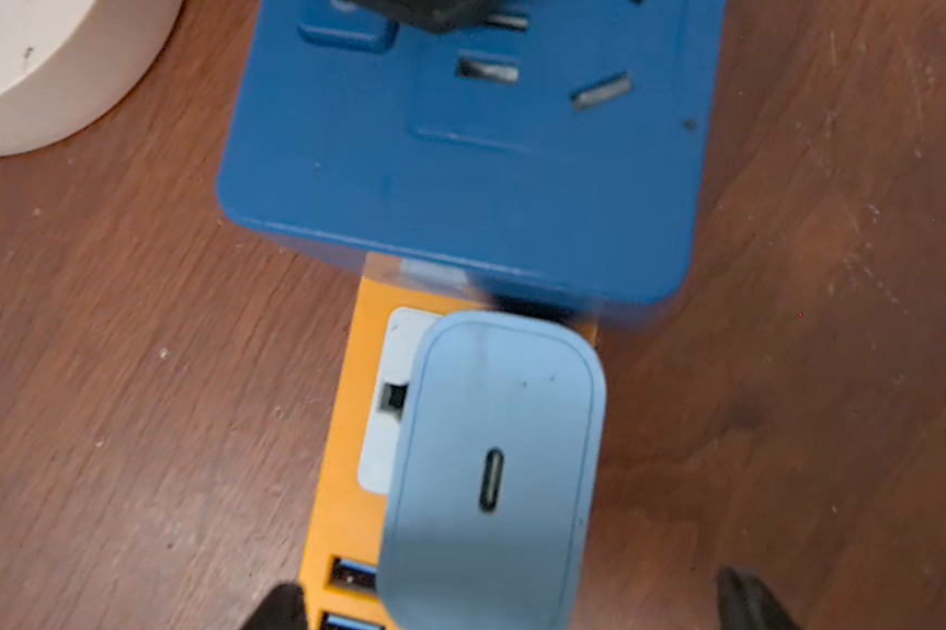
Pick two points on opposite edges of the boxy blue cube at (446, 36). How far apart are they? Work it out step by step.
Real size ≈ 6.0 cm
Edge pixels: (260, 10), (715, 75)
Size in pixels = √((715 − 260)² + (75 − 10)²) = 460 px
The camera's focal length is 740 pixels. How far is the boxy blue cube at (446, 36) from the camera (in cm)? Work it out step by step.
Depth = focal length × real size / size in pixels = 740 × 6.0 / 460 = 9.7 cm
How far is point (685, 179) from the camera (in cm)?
8.8
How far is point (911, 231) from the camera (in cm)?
17.4
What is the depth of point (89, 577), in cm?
17.1
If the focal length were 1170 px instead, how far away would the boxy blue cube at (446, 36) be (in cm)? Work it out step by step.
Depth = focal length × real size / size in pixels = 1170 × 6.0 / 460 = 15.3 cm
